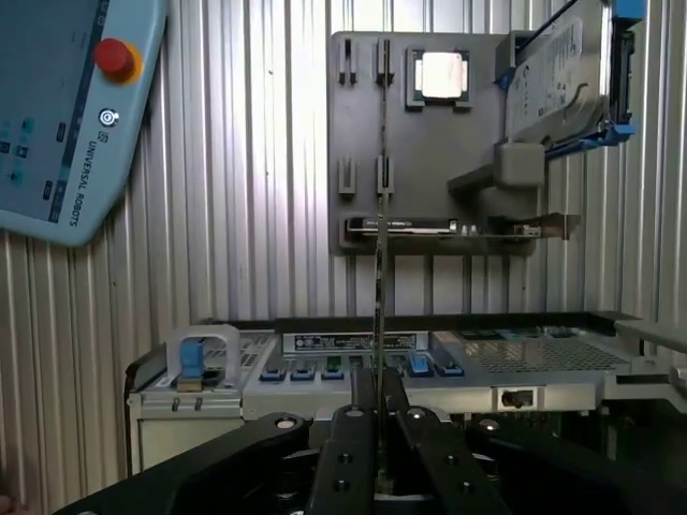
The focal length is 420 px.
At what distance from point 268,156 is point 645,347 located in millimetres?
380

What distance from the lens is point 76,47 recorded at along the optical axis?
1.232 ft

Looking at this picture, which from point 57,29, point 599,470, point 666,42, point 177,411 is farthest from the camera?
point 666,42

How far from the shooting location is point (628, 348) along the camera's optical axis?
356mm

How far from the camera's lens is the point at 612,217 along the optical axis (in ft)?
1.424

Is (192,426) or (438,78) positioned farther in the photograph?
(438,78)

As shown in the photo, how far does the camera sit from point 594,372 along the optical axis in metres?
0.287

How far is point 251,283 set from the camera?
42.7cm

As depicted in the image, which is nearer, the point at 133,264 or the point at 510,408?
the point at 510,408

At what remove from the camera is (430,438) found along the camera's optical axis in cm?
9.6

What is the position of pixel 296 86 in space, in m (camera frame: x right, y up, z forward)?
(-0.046, 0.175, 0.417)

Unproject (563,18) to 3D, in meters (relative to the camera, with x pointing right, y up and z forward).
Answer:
(0.165, 0.182, 0.312)

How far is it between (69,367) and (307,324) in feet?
0.815

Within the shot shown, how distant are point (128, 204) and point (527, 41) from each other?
404mm

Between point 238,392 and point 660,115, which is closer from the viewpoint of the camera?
point 238,392

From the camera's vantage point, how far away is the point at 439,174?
16.39 inches

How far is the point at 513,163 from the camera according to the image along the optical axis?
0.280 metres

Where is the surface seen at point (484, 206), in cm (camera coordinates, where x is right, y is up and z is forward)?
(14.1, 5.6, 41.9)

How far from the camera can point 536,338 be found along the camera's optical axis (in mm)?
385

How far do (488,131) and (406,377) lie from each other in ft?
0.866

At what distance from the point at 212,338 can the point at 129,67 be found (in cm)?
25.2

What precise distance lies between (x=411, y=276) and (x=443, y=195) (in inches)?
3.41

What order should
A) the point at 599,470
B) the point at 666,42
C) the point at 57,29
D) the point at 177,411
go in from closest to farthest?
1. the point at 599,470
2. the point at 177,411
3. the point at 57,29
4. the point at 666,42
